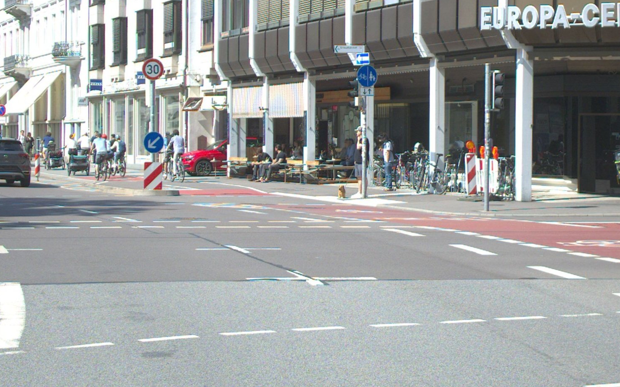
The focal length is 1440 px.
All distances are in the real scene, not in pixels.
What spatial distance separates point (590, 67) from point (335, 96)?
16850mm

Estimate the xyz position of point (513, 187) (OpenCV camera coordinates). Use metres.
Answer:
(5.44, -0.17, 38.40)

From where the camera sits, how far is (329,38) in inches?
1798

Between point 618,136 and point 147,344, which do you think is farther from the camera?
point 618,136

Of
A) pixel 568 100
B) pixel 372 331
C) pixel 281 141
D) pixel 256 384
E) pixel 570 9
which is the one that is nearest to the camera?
pixel 256 384

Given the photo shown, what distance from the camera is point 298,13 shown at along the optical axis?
48.6 metres

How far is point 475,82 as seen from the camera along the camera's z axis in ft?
143

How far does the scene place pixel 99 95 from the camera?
249 ft

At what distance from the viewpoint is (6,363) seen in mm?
10289

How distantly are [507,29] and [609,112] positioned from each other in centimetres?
442

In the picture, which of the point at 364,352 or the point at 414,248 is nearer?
the point at 364,352

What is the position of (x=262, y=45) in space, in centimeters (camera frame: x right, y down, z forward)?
(-169, -525, 5143)

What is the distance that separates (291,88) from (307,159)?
10.2ft

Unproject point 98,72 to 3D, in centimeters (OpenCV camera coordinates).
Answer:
(-1124, -642, 7677)

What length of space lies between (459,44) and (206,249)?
66.9ft

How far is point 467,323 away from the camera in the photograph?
12627mm

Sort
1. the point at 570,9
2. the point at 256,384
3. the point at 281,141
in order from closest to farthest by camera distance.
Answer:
the point at 256,384
the point at 570,9
the point at 281,141

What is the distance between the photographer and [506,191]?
35847 mm

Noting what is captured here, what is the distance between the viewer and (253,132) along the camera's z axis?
55580mm

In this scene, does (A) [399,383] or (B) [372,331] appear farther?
(B) [372,331]

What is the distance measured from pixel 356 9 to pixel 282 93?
8492 mm

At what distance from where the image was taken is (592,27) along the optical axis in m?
34.0

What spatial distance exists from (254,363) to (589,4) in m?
25.2
